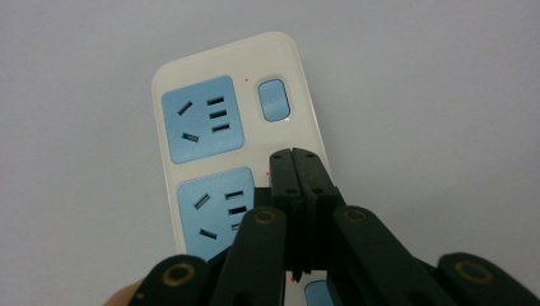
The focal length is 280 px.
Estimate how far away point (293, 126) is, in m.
0.12
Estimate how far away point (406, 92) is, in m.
0.14
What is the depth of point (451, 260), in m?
0.06
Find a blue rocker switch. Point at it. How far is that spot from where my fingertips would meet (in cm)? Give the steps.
Where the fingertips would meet: pixel (293, 171), depth ≈ 11.4 cm
Blue rocker switch: pixel (275, 100), depth ≈ 12.0 cm
Ahead = object depth − fingertip depth = 12.0 − 11.4 = 0.6 cm
Right of the fingertips ≈ -0.7 cm
Down from the fingertips ≈ -3.0 cm
Total distance = √(ahead² + right² + down²) = √(0.6² + (-0.7)² + (-3.0)²) = 3.1 cm
